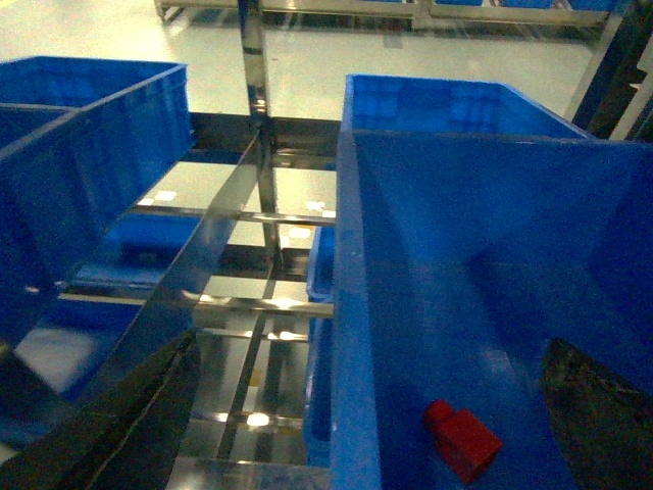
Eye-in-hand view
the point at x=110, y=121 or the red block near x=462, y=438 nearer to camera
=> red block near x=462, y=438
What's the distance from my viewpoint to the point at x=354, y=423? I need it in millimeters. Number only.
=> 166
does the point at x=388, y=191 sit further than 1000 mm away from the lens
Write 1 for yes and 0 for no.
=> 0
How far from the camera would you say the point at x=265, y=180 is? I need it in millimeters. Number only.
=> 919
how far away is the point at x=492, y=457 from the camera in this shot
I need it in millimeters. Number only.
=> 301
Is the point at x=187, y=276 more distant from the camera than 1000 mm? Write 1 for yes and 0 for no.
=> 0
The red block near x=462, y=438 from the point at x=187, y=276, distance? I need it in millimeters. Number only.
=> 354
